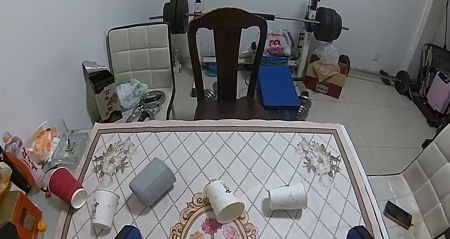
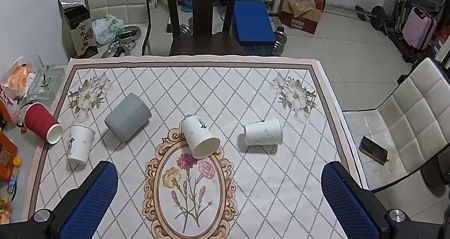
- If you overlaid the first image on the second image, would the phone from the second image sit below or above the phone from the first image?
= above
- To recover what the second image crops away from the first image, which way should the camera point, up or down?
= up
